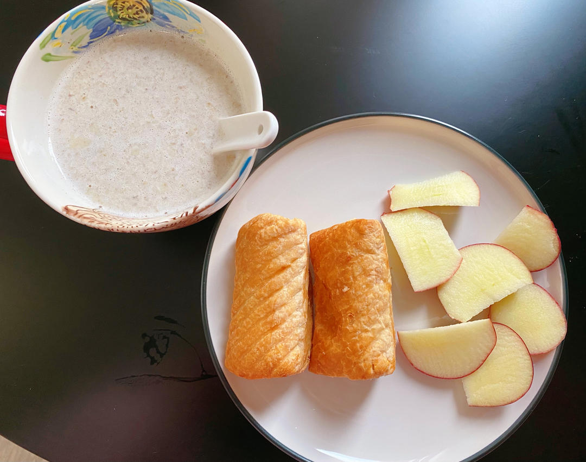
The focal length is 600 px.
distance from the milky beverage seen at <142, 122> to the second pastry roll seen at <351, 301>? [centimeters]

16.4 centimeters

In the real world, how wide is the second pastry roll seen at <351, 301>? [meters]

Just about 0.048 meters.

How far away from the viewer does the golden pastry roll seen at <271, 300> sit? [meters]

It's roughly 0.369 meters from the lens.

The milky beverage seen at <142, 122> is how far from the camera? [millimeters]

That's 339 millimeters.

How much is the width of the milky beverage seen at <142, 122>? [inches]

4.3 inches, roughly.

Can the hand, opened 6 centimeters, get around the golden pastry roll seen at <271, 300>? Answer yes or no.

yes

